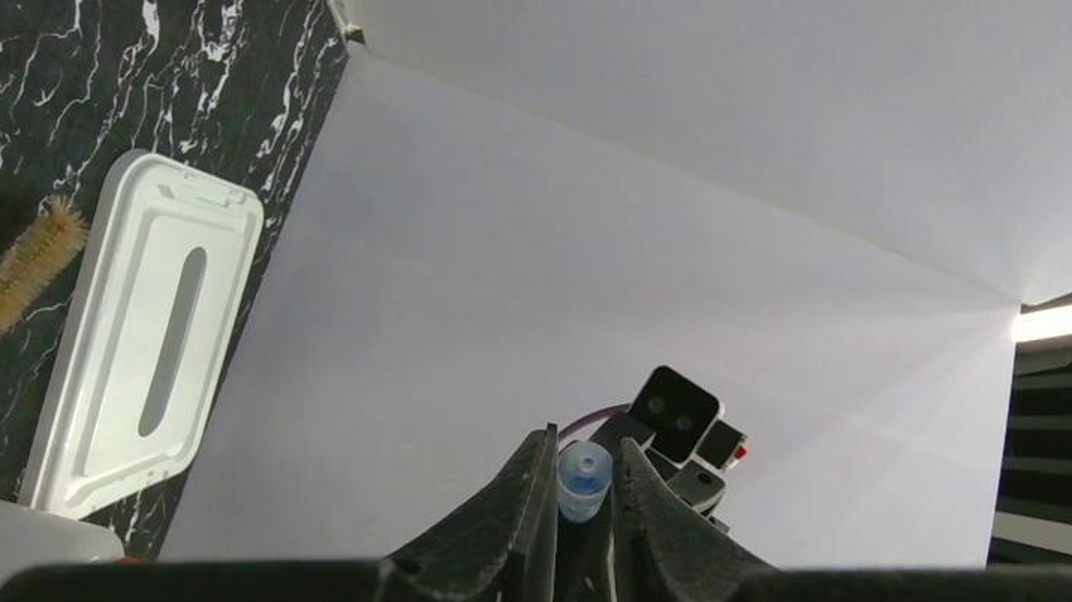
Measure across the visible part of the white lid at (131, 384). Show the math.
Real span ≈ 28.7 cm
Opposite edges: (97, 508), (192, 169)
Span in pixels = sqrt((192 - 97)^2 + (508 - 169)^2) = 352 px
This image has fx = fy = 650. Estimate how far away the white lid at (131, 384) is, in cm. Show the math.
Depth = focal length * real span / span in pixels = 650 * 28.7 / 352 = 53.0 cm
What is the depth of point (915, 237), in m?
0.834
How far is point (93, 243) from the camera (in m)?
0.438
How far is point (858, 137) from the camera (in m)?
0.696
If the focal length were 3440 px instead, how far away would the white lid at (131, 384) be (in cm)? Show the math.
Depth = focal length * real span / span in pixels = 3440 * 28.7 / 352 = 280.5 cm
